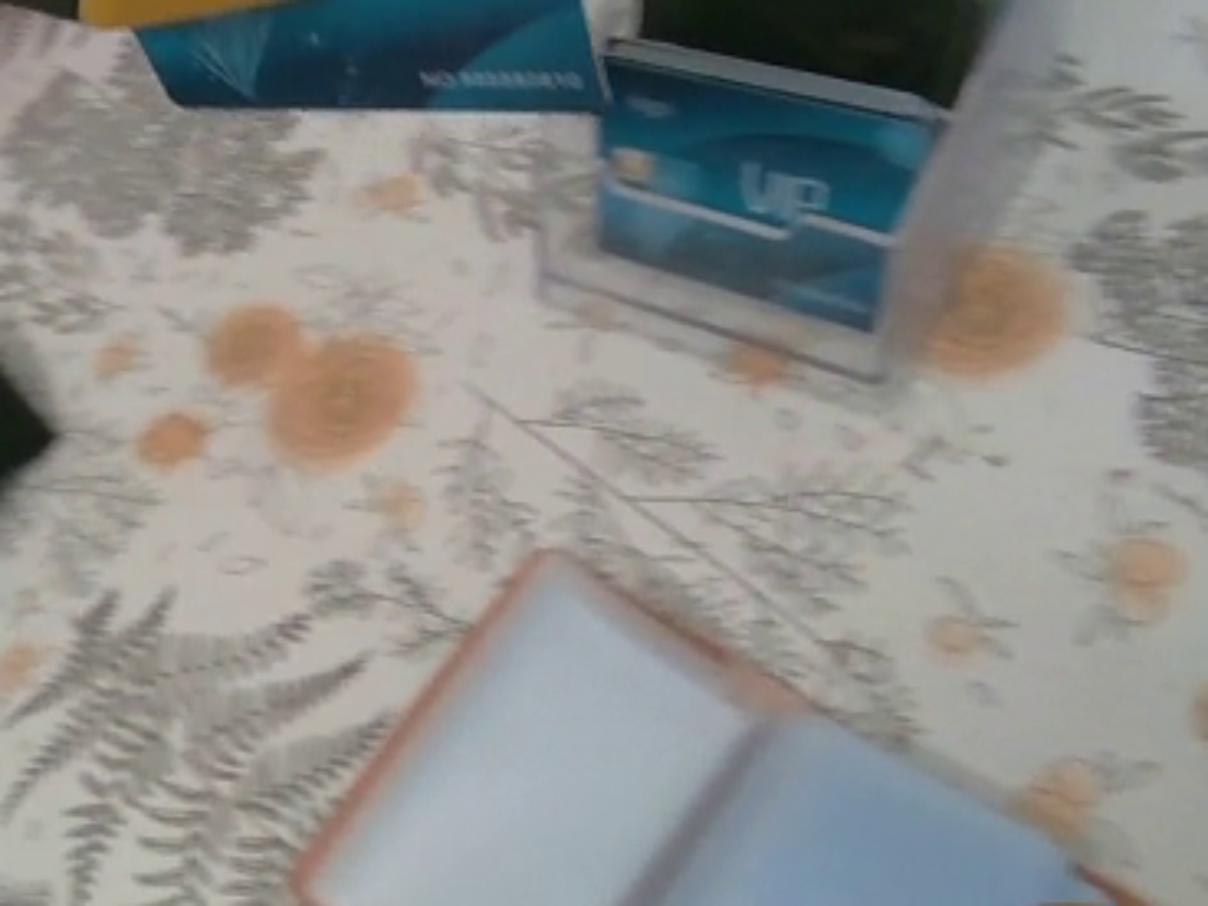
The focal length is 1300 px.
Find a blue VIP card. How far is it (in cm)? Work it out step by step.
Pixel: (766, 192)
Edges: (716, 284), (779, 74)
Apparent size = sqrt((779 - 716)^2 + (284 - 74)^2) = 219 px
Physical size: about 5.3 cm
Depth = focal length * physical size / apparent size = 1300 * 5.3 / 219 = 31.5 cm
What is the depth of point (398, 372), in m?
0.378
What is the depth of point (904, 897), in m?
0.252
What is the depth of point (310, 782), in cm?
32.3
